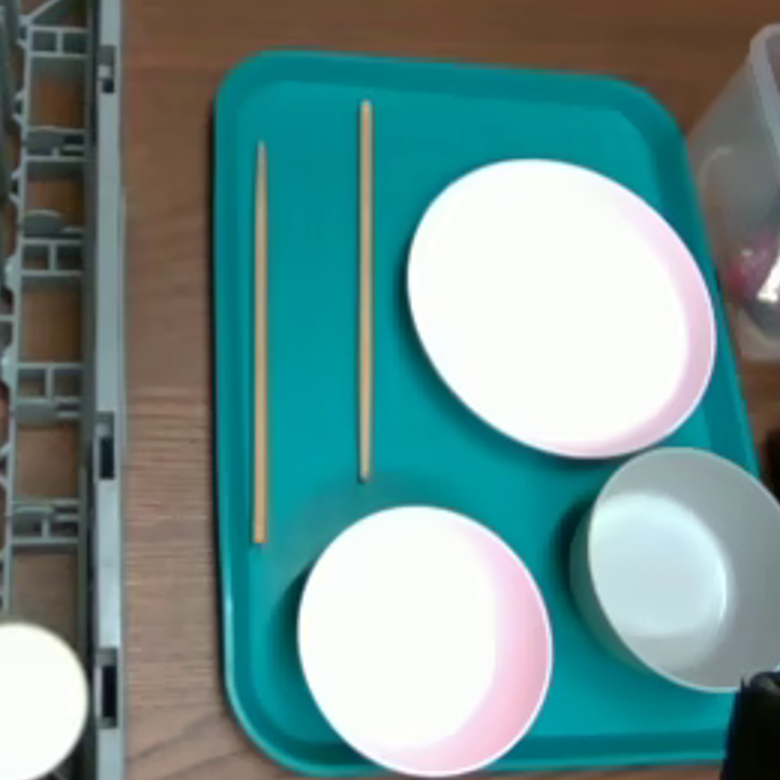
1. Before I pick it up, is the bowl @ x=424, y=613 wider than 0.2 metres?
No
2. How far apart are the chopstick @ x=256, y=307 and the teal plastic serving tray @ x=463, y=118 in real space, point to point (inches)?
7.7
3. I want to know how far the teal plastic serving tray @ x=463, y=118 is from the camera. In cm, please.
61.4
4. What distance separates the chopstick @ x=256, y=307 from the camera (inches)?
21.1
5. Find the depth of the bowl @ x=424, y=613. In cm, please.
47.0
